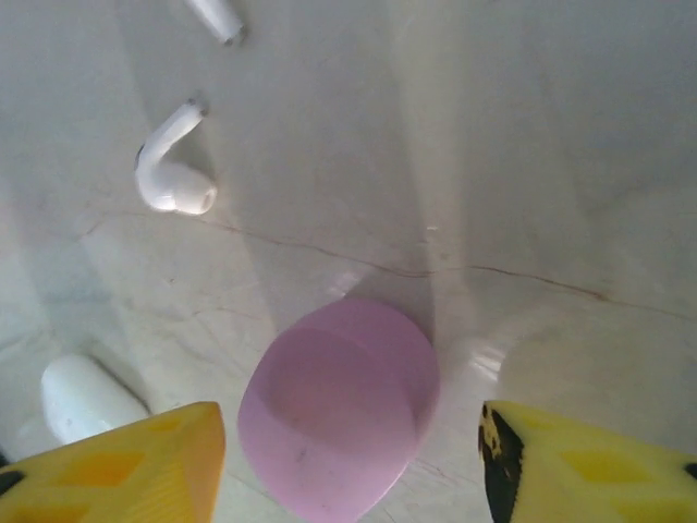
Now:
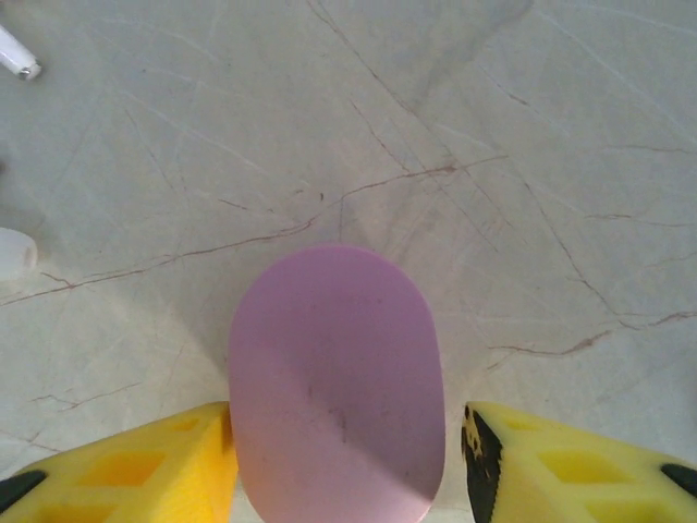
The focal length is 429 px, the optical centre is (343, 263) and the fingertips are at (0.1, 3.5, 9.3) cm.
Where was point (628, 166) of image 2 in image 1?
out of view
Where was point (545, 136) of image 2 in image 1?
out of view
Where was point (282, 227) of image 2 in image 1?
[397, 265]
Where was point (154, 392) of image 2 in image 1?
[266, 330]
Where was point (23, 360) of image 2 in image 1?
[196, 262]
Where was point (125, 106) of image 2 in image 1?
[302, 93]
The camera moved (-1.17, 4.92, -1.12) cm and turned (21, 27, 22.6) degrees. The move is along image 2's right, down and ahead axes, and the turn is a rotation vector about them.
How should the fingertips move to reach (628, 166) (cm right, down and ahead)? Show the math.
Match in image 1: out of view, so can't triangulate
Estimated depth ≈ 10.3 cm
Right of the camera = (x − centre x) × depth ÷ focal length = (628 − 343) × 10.3 ÷ 429 = 6.8 cm
Down from the camera = (y − centre y) × depth ÷ focal length = (166 − 263) × 10.3 ÷ 429 = -2.3 cm
From the fingertips = (right, down, depth) − fingertips = (6.8, -2.3, 10.3) − (0.1, 3.5, 9.3) = (6.7, -5.8, 1.0) cm
Is that point where the fingertips would close? no
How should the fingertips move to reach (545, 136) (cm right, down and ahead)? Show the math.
Match in image 1: out of view, so can't triangulate
Estimated depth ≈ 10.2 cm
Right of the camera = (x − centre x) × depth ÷ focal length = (545 − 343) × 10.2 ÷ 429 = 4.8 cm
Down from the camera = (y − centre y) × depth ÷ focal length = (136 − 263) × 10.2 ÷ 429 = -3.0 cm
From the fingertips = (right, down, depth) − fingertips = (4.8, -3.0, 10.2) − (0.1, 3.5, 9.3) = (4.7, -6.5, 0.9) cm
Is that point where the fingertips would close? no
